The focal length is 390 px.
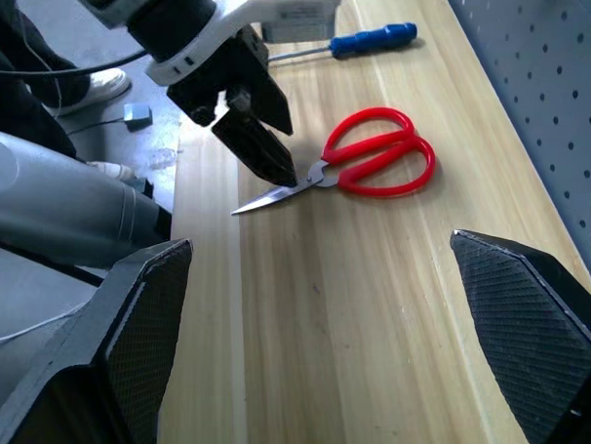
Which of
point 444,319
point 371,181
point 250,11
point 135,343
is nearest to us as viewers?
point 135,343

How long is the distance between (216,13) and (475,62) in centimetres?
26.8

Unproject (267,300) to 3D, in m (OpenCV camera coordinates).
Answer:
(-0.019, 0.054, 0.264)

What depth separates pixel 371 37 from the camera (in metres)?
0.38

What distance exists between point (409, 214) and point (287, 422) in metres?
0.17

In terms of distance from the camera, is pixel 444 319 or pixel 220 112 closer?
pixel 444 319

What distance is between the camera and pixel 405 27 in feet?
1.25

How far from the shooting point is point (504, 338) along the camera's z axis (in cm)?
8.1

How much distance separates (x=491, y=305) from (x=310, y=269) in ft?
0.63

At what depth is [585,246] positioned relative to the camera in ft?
0.89

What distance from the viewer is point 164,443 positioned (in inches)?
8.91

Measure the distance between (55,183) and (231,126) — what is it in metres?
0.20

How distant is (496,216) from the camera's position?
0.933 ft

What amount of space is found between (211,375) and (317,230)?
0.407 ft

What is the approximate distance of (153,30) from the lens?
0.678 ft

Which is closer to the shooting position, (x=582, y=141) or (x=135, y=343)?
(x=135, y=343)

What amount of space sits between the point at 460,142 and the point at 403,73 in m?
0.10

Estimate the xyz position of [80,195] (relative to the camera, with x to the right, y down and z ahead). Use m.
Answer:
(-0.205, -0.025, 0.360)

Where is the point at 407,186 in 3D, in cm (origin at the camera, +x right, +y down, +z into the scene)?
(8.6, -2.7, 29.6)

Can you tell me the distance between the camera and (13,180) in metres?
0.31

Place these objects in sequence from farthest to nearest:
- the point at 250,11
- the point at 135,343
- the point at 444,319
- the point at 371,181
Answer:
1. the point at 371,181
2. the point at 444,319
3. the point at 250,11
4. the point at 135,343

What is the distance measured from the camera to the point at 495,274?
84mm

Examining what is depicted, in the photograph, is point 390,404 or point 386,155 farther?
point 386,155
